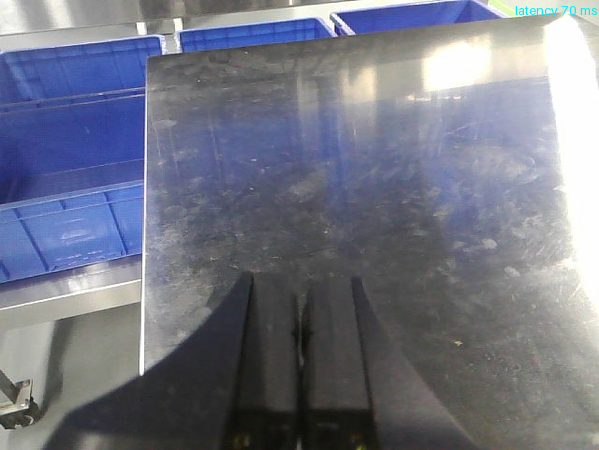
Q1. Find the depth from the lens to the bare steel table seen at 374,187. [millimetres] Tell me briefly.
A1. 372 mm or so.

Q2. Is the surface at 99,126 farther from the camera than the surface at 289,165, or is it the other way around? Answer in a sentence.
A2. It would be the surface at 99,126.

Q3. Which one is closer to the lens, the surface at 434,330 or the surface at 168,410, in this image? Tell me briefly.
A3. The surface at 168,410, by the look of it.

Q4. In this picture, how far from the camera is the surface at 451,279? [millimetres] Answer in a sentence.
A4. I'd estimate 299 mm.

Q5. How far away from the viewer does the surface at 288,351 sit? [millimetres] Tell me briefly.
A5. 90 mm, roughly.

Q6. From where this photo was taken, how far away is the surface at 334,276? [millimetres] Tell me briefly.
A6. Roughly 302 mm from the viewpoint.

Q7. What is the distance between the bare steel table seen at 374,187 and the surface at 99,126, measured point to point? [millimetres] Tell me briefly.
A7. About 730 mm.

